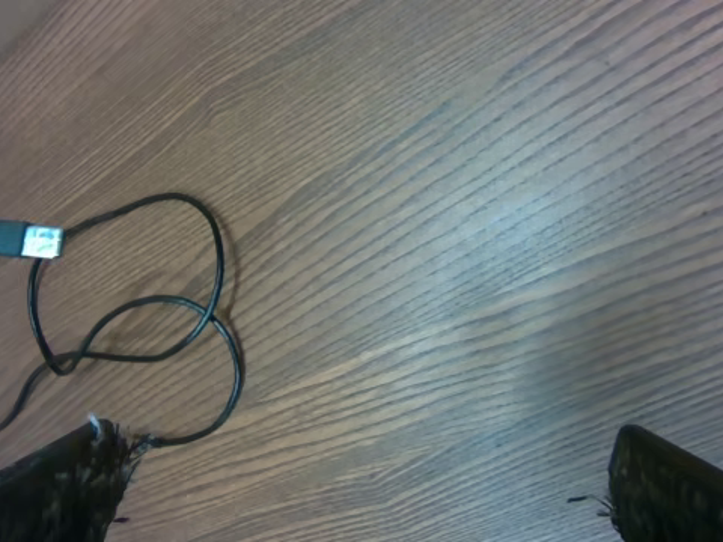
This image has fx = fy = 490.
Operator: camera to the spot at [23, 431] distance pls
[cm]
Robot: 43.1 centimeters
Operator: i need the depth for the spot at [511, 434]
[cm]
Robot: 28.5 centimeters
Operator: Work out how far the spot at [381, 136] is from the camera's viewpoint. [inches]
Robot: 12.4 inches
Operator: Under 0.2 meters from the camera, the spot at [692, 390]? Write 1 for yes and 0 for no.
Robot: 0
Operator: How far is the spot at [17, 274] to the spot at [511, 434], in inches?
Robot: 16.9 inches
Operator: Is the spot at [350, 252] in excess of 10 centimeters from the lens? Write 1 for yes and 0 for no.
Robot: 1
